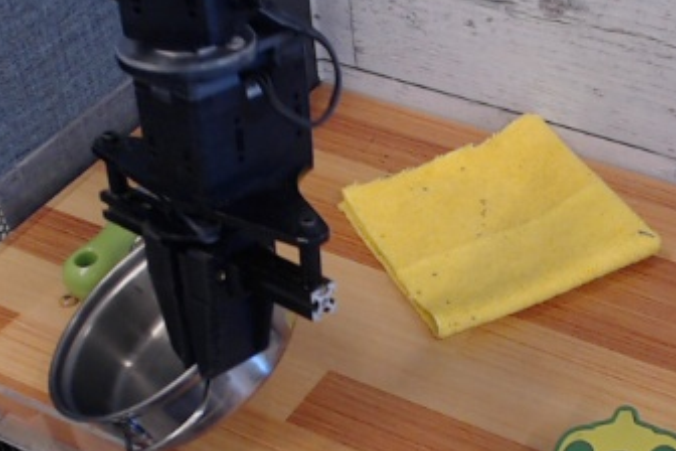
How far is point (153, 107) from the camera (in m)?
0.36
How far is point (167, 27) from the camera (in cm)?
33.9
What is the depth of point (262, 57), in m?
0.36
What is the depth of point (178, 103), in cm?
34.9
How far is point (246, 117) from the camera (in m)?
0.36
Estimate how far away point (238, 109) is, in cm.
35.9
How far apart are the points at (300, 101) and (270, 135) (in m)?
0.01
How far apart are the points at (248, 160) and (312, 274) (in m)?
0.04
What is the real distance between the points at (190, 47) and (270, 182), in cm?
5.2
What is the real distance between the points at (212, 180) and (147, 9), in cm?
5.1
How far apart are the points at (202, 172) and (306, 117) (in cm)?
4.2
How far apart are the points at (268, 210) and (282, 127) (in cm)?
3.0
